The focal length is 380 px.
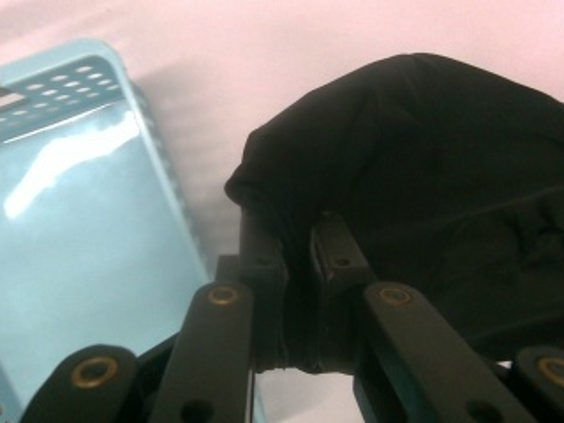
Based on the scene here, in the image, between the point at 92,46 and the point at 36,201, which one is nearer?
the point at 92,46

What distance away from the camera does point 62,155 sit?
0.898 ft

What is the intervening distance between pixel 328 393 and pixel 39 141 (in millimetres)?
317

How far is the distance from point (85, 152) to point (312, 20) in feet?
0.642

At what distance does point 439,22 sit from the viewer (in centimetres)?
29.8

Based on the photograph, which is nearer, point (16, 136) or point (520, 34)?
point (16, 136)

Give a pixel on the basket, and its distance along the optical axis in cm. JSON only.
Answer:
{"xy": [9, 265], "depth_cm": 28.2}

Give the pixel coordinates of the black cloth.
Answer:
(459,166)

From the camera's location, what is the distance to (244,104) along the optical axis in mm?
289

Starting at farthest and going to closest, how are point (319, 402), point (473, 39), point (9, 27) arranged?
point (319, 402) > point (473, 39) > point (9, 27)

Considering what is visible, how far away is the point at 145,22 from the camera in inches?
10.54

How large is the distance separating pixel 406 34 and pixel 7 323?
386mm

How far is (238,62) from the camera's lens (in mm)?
282

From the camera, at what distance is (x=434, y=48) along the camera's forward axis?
30.1 centimetres

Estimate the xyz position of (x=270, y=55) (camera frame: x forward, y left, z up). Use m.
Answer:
(0.285, 0.009, 0.116)

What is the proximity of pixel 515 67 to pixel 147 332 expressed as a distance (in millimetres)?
362

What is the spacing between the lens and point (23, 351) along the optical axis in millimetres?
296

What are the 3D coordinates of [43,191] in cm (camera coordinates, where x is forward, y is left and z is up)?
(27.6, 18.2, 1.5)

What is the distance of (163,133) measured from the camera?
0.930 ft
